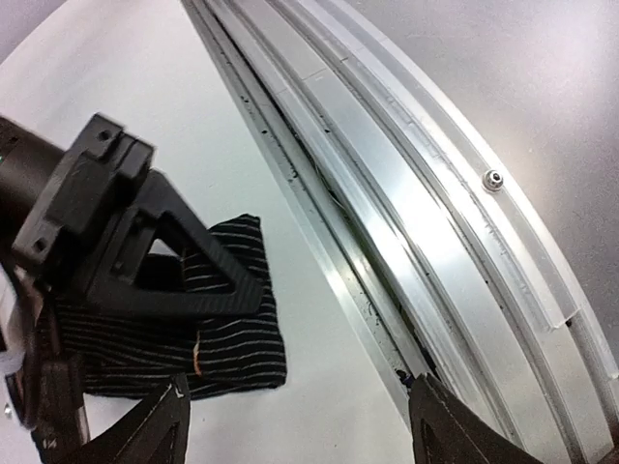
Give me the direct distance from the rail at (416, 203) to the underwear at (232, 324).
(A) 4 in (B) 2 in
Answer:
A
Give me the direct distance from the spot at pixel (308, 181) to the spot at pixel (558, 78).
(A) 8 in (B) 14 in (C) 4 in
Answer:
A
Give me the direct distance from the spot at pixel (221, 448) to the spot at pixel (541, 308).
(A) 4 in (B) 1 in (C) 8 in (D) 2 in
Answer:
C
